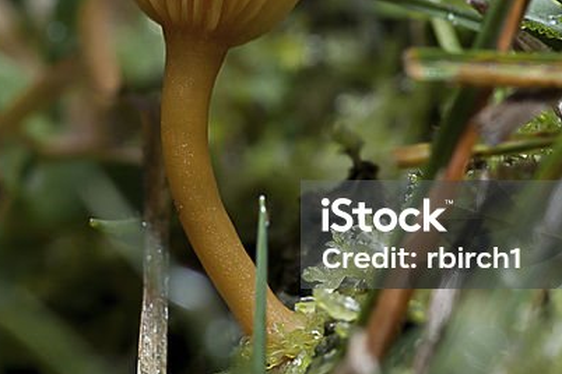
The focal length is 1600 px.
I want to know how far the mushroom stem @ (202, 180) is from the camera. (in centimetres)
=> Approx. 8.4 centimetres
